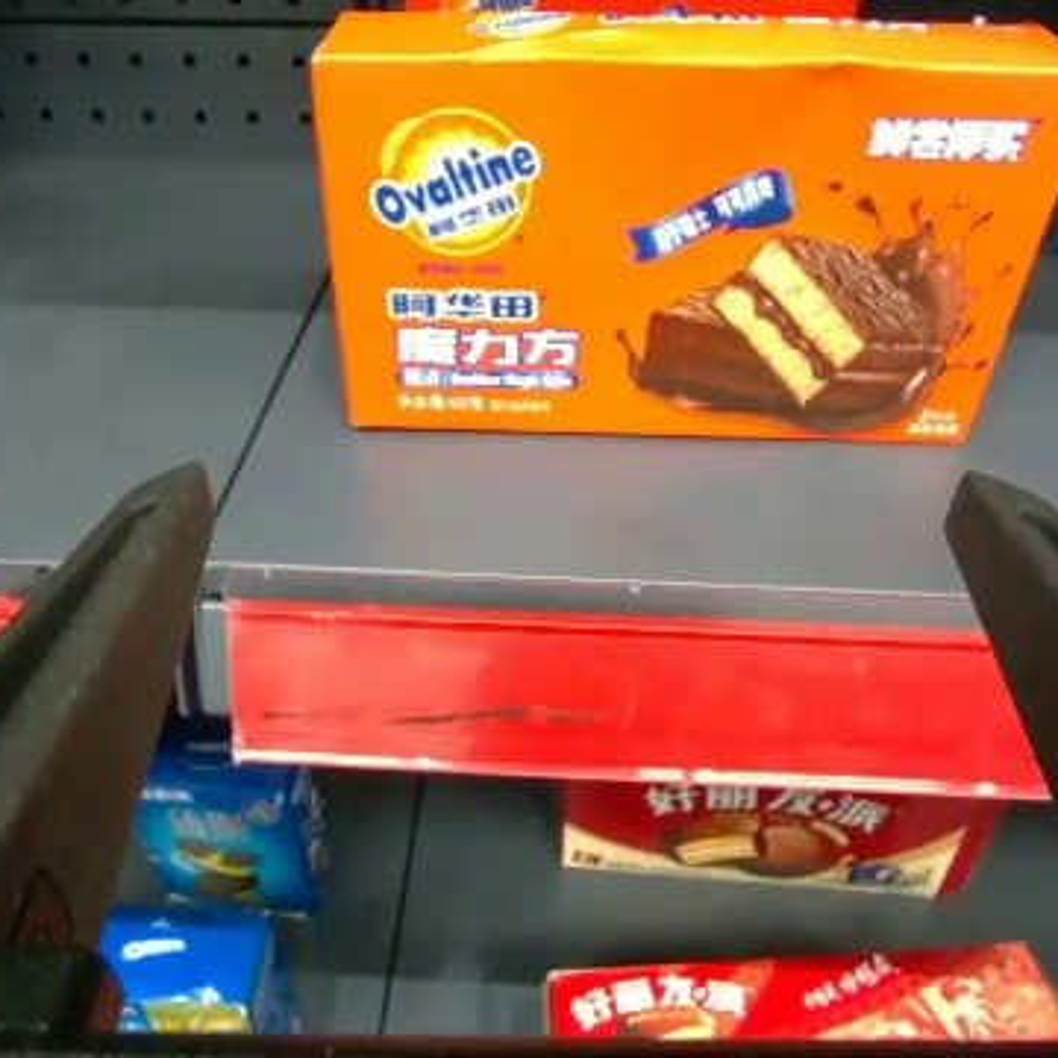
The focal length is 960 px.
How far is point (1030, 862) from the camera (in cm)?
62.0
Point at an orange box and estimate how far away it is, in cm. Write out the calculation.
Location: (689, 218)
Edges: (326, 215), (1040, 235)
Size in the image = sqrt((1040 - 326)^2 + (235 - 215)^2) = 714 px
Actual size ≈ 18.4 cm
Depth = focal length * actual size / size in the image = 960 * 18.4 / 714 = 24.7 cm
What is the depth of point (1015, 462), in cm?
27.5
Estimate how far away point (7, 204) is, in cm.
40.8
